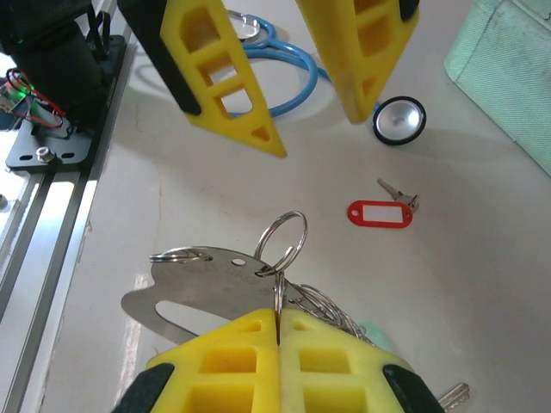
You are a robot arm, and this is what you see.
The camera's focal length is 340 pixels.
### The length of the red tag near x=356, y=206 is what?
Roughly 49 mm at its longest.

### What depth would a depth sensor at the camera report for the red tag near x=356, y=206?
Around 266 mm.

